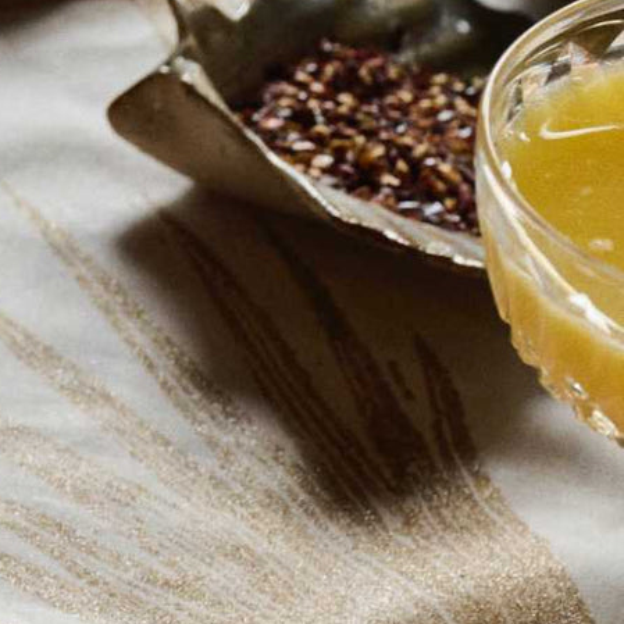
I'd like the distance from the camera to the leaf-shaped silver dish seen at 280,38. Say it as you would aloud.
Seventy-one centimetres
